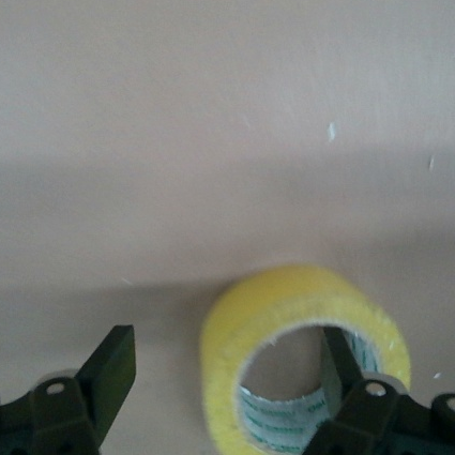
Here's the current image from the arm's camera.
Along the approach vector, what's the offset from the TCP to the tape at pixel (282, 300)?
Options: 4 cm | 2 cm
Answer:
4 cm
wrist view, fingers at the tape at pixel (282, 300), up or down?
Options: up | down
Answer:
up
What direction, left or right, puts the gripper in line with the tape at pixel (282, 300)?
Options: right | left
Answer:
right
